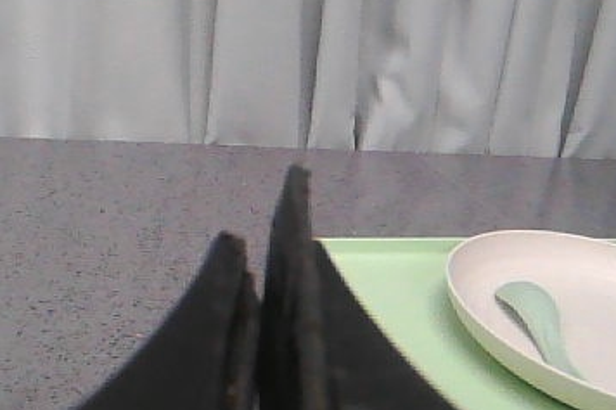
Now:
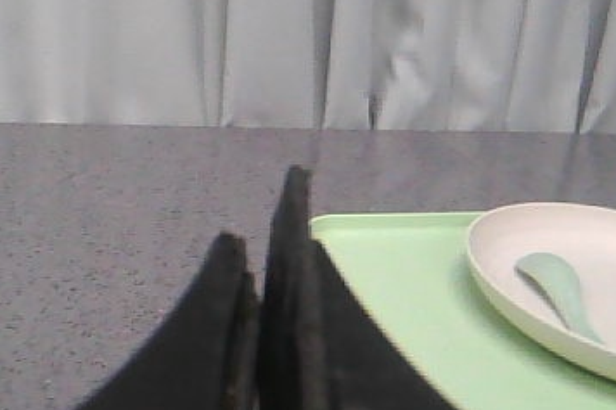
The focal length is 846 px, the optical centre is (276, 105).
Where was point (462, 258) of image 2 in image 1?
[442, 285]
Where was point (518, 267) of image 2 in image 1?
[497, 295]
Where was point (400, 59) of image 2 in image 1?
[386, 80]
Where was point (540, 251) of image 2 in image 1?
[520, 280]
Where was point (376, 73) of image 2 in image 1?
[361, 93]
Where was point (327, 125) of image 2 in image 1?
[312, 145]
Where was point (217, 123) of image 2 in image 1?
[201, 141]
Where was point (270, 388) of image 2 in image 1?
on the gripper
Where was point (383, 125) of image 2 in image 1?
[366, 146]
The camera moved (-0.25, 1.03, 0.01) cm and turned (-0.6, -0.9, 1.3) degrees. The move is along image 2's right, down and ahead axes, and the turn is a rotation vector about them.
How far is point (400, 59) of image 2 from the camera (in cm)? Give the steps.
In image 1: (386, 80)
Lens distortion: small
Without the rotation = (386, 80) rotated by (0.6, 0.9, -1.3) degrees = (399, 68)
Parallax in y = 68 - 59 = 9 px, too small to triangulate
Depth by eye ≈ 89.4 cm
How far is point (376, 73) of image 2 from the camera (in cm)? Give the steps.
In image 1: (361, 93)
Lens distortion: small
Without the rotation = (361, 93) rotated by (0.6, 0.9, -1.3) degrees = (374, 82)
Parallax in y = 82 - 73 = 9 px, too small to triangulate
Depth by eye ≈ 89.6 cm
